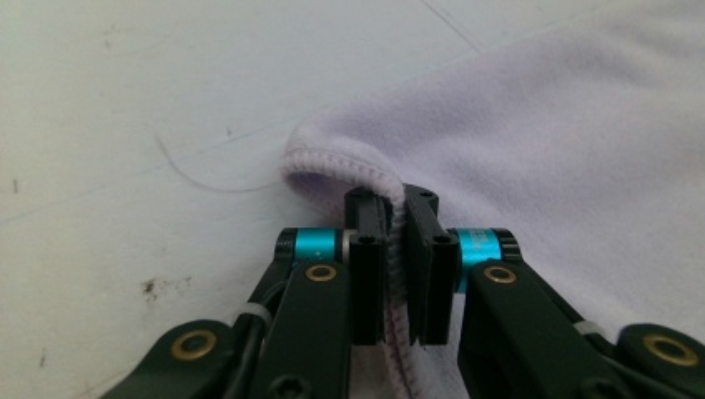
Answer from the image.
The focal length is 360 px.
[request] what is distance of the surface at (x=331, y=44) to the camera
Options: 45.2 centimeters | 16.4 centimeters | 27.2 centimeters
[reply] 16.4 centimeters
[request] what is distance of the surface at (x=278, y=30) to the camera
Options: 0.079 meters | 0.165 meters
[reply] 0.165 meters
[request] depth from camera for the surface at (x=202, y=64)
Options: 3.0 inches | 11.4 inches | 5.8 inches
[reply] 5.8 inches
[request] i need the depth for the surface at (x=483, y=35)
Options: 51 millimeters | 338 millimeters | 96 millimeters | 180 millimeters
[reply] 180 millimeters
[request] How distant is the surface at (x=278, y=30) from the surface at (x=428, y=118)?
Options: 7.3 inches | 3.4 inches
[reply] 3.4 inches
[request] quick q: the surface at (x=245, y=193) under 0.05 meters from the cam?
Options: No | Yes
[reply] No
